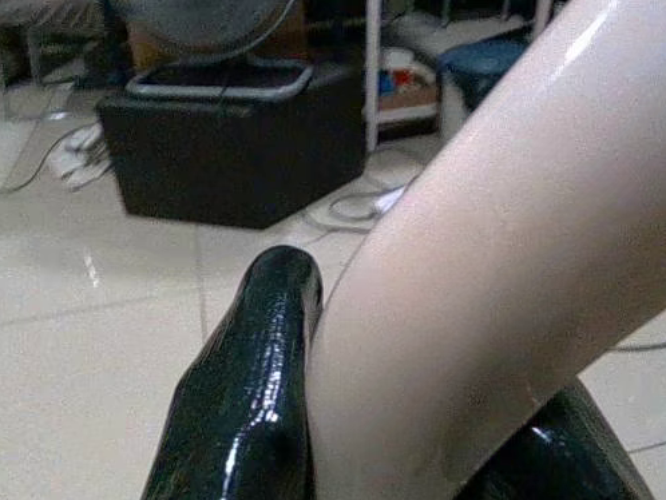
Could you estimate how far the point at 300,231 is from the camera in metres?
1.173

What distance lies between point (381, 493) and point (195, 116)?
1.053m

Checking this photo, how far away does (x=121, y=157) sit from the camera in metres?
1.138

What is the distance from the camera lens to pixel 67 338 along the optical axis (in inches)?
36.76

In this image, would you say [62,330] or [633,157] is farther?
[62,330]

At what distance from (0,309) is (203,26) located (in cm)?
65.4

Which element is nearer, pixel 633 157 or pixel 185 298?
pixel 633 157

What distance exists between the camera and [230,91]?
103.9cm

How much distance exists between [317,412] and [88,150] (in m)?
1.499

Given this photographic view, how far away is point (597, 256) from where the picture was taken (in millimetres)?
78

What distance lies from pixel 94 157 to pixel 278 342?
4.928ft

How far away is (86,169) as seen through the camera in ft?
4.576

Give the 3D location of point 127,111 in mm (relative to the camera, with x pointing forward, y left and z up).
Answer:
(1068, 417, 280)

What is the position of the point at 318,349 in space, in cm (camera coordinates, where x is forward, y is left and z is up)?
(6.2, 0.2, -1.1)

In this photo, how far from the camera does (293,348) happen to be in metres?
0.064

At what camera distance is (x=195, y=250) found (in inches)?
44.25

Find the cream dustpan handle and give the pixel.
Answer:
(532, 252)
